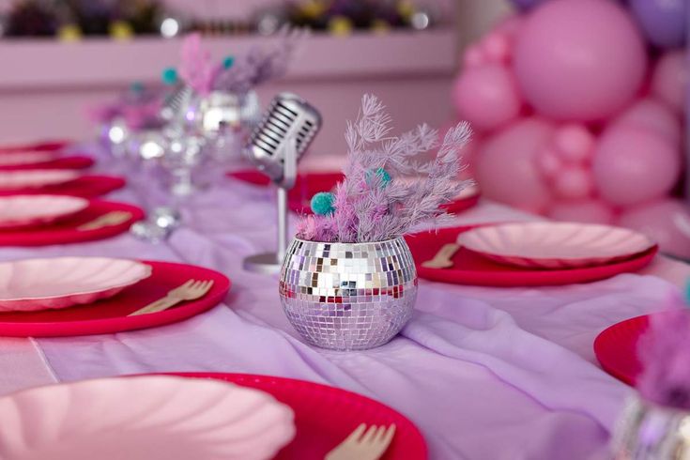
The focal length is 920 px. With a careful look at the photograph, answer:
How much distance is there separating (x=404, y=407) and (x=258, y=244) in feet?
2.29

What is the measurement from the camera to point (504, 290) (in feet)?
3.23

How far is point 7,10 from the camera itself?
4.80 m

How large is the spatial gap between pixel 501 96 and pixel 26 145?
1.68m

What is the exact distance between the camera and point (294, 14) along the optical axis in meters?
5.08

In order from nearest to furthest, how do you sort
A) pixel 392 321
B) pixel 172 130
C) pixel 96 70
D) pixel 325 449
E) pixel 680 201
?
pixel 325 449 < pixel 392 321 < pixel 172 130 < pixel 680 201 < pixel 96 70

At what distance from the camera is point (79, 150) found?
2.70 metres

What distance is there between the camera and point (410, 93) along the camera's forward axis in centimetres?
537

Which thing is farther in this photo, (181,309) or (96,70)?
(96,70)

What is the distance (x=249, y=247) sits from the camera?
129 centimetres

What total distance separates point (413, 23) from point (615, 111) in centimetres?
238

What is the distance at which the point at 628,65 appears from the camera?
9.57 ft

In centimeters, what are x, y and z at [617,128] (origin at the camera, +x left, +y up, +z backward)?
(-86, 32, -291)

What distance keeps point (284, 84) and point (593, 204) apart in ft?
8.17

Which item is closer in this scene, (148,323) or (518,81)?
(148,323)

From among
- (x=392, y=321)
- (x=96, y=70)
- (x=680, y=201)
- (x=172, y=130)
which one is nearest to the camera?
(x=392, y=321)

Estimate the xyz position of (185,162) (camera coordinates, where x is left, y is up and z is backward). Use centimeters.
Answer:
(29, 12, -164)

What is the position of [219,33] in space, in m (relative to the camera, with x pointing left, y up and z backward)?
(0.70, 1.10, -5.12)

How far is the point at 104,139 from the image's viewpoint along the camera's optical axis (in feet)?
7.93

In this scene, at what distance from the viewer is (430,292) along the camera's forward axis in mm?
957

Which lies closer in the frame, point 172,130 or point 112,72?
point 172,130

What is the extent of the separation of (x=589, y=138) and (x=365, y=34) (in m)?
2.20

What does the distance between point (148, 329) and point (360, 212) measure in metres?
0.25
